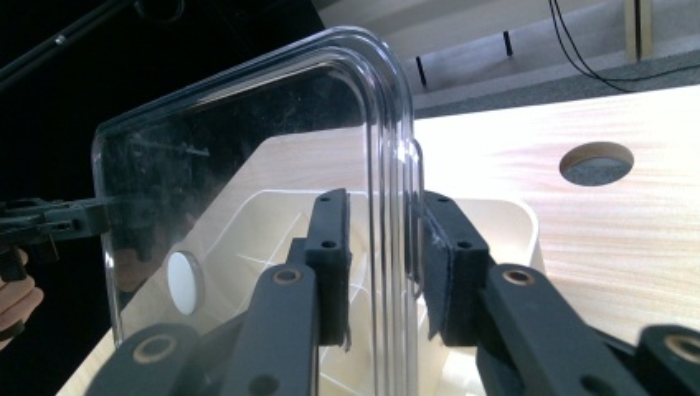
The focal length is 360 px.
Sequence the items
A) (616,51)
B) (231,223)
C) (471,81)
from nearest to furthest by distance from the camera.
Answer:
(231,223)
(616,51)
(471,81)

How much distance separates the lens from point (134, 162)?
0.875 ft

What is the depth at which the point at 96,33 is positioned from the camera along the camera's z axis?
1102 millimetres

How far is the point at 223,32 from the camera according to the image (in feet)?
4.527

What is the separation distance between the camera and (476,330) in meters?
0.075

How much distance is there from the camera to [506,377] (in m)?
0.064

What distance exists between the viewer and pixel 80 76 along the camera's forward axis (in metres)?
1.056

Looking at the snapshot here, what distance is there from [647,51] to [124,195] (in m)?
1.544

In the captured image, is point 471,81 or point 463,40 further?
point 471,81

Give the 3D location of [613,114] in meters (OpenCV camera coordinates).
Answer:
(0.228, -0.072, 0.308)

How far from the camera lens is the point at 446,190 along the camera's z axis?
352mm

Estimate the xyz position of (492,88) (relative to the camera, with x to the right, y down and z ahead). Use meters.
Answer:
(0.597, -0.455, 1.489)

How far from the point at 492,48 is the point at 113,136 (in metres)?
1.773

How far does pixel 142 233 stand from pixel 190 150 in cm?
9.3

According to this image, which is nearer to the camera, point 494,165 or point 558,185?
point 558,185

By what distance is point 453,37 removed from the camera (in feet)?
4.601
